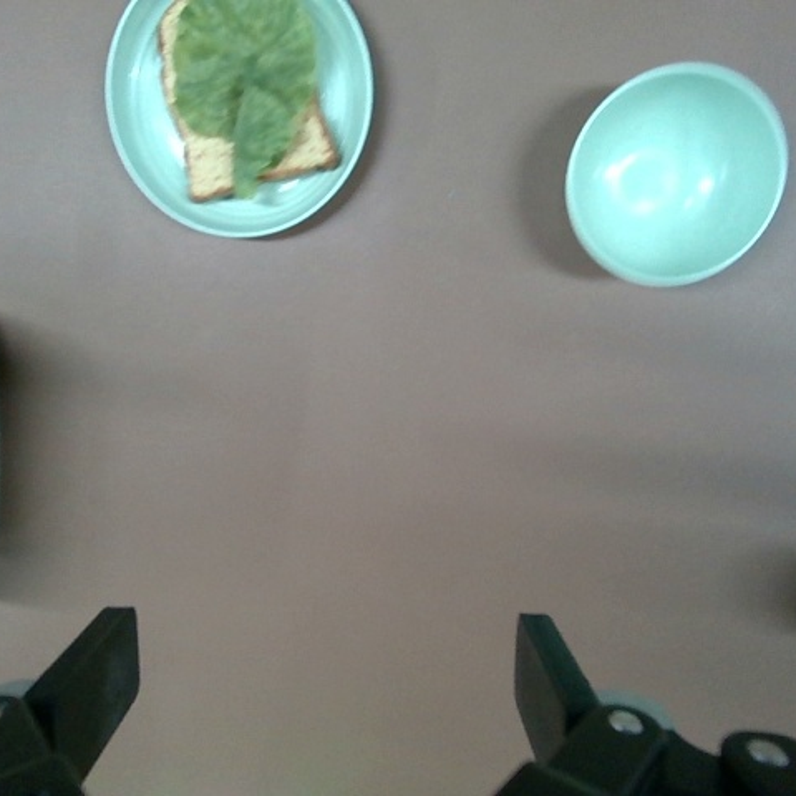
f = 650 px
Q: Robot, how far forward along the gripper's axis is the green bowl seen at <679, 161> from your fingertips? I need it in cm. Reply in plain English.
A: The gripper's remaining advance to be level with the green bowl seen at <679, 161> is 30.4 cm.
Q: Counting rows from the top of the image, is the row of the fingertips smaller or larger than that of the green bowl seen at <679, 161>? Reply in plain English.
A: The row number is larger for the fingertips.
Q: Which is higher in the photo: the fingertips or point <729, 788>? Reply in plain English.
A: In the photo, the fingertips appear higher than point <729, 788>.
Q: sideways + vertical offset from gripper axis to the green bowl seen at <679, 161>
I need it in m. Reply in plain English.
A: To center the green bowl seen at <679, 161> on the tool axis, the gripper moves 0.228 m to the right and 0.208 m up.
